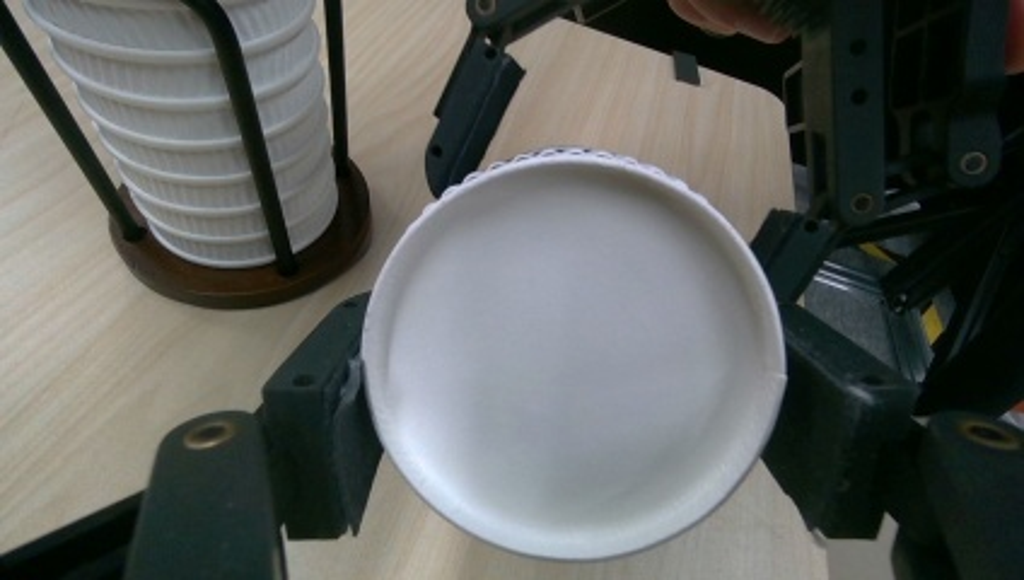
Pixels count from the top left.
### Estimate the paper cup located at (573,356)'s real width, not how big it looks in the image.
6 cm

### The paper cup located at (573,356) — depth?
8 cm

